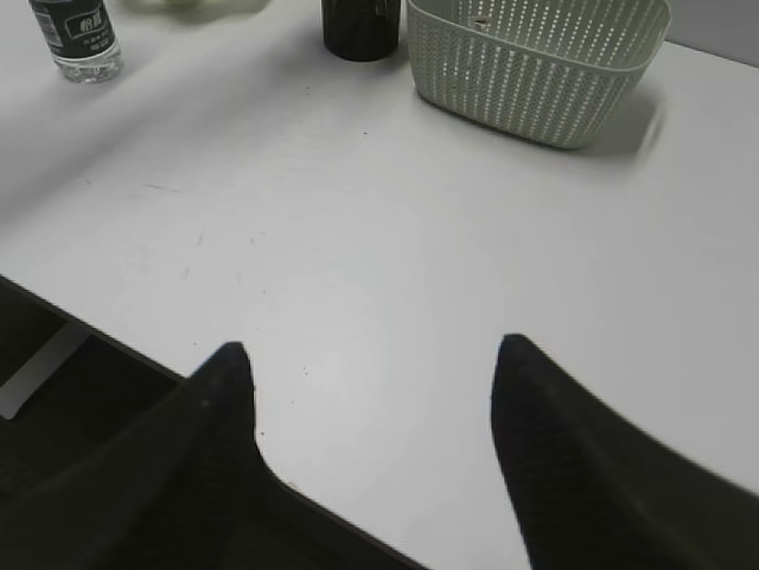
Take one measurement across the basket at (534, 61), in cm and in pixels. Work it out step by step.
Real span ≈ 19.2 cm
Edges: (412, 74), (643, 74)
Apparent span = 643 - 412 = 231 px
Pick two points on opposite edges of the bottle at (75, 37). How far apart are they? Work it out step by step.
Real span ≈ 5.8 cm
Edges: (48, 48), (111, 24)
Apparent span = √((111 - 48)² + (48 - 24)²) = 67 px
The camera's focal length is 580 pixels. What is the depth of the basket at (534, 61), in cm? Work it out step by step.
Distance from the camera = focal length · real span / apparent span = 580 · 19.2 / 231 = 48.2 cm
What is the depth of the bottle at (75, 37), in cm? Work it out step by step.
Distance from the camera = focal length · real span / apparent span = 580 · 5.8 / 67 = 50.2 cm
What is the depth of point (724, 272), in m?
0.430
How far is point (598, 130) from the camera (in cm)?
48.8
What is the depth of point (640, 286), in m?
0.420
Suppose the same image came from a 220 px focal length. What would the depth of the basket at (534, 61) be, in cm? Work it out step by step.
Distance from the camera = focal length · real span / apparent span = 220 · 19.2 / 231 = 18.3 cm
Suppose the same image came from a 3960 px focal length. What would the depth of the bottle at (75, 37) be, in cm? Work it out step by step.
Distance from the camera = focal length · real span / apparent span = 3960 · 5.8 / 67 = 342.8 cm
